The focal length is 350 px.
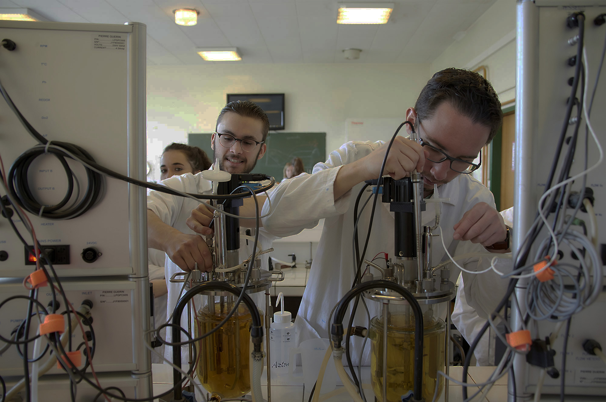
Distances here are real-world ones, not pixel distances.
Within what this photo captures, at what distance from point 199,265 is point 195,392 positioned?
0.87 ft

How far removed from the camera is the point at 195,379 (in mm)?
766

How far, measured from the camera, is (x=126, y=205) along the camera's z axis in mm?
635

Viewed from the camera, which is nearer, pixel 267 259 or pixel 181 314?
pixel 181 314

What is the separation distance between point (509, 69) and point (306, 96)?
2.90 metres

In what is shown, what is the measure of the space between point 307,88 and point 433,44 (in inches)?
73.8

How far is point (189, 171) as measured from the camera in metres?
2.30

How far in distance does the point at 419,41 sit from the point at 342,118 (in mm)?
1507

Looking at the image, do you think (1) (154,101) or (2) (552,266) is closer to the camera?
(2) (552,266)

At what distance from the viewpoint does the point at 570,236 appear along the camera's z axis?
0.52 m

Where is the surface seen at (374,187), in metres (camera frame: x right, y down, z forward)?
(0.16, -0.03, 0.76)

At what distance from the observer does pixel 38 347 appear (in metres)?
0.58

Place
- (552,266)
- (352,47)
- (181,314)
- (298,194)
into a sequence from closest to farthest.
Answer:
(552,266), (181,314), (298,194), (352,47)

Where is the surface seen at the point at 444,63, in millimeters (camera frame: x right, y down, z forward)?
(1992, -1934, 4875)

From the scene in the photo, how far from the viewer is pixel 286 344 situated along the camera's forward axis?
1099 millimetres

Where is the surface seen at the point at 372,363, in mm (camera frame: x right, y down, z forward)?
(140, 327, 699)

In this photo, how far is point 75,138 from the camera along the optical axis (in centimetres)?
62

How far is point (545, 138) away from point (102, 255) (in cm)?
79

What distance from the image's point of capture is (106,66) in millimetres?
624

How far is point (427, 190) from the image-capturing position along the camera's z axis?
3.81 ft

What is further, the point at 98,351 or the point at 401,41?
the point at 401,41

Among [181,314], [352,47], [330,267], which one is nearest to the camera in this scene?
[181,314]

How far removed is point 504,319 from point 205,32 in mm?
4530
